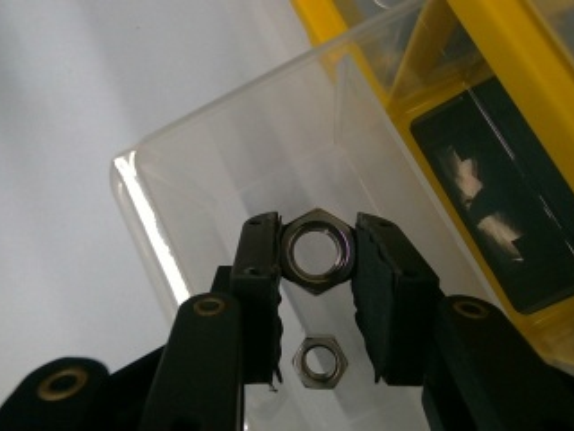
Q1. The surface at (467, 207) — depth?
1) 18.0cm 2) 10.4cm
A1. 1

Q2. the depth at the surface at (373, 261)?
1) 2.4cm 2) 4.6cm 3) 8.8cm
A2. 3

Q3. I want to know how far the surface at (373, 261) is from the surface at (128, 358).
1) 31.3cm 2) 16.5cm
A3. 2

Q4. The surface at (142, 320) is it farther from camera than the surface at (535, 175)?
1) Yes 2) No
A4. 1

